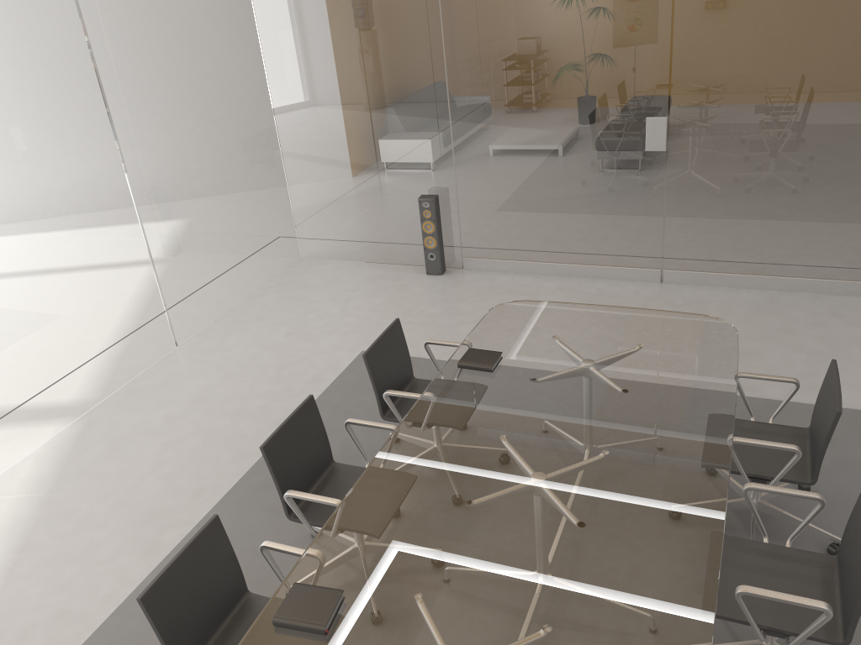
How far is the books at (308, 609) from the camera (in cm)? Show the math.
Edge pixels: (276, 610), (339, 609)
Real size ≈ 20.0 cm
Apparent size = √((339 − 276)² + (610 − 609)²) = 63 px
Focal length ≈ 750 px
Distance = focal length × real size ÷ apparent size = 750 × 20.0 ÷ 63 = 238.1 cm
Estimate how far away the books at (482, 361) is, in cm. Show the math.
Edge pixels: (461, 357), (499, 362)
Real size ≈ 19.4 cm
Apparent size = √((499 − 461)² + (362 − 357)²) = 38 px
Distance = focal length × real size ÷ apparent size = 750 × 19.4 ÷ 38 = 382.9 cm
